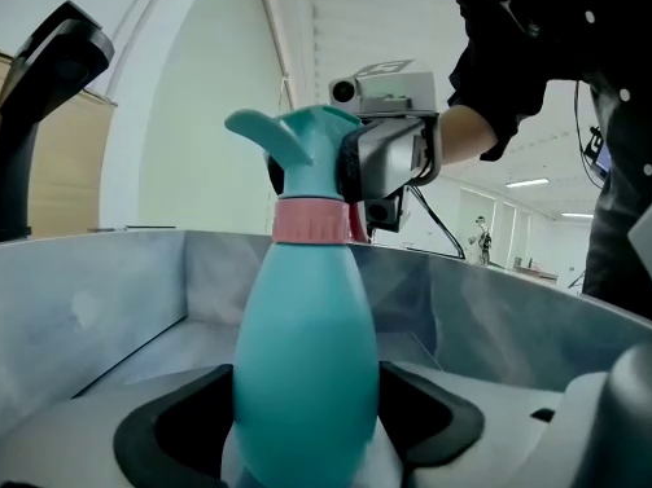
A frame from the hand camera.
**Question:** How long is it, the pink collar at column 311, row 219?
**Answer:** Approximately 35mm.

